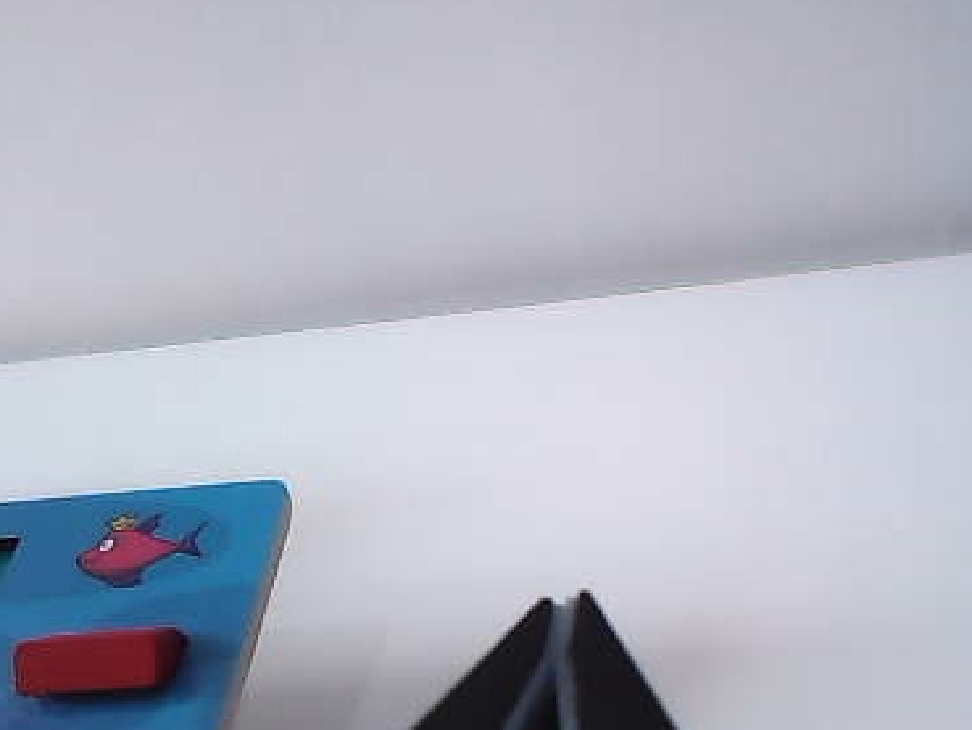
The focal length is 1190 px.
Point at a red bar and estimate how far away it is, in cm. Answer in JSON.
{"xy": [130, 660], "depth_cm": 24.5}
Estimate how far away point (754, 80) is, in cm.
50.9
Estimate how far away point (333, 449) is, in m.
0.434
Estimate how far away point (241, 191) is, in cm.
54.3
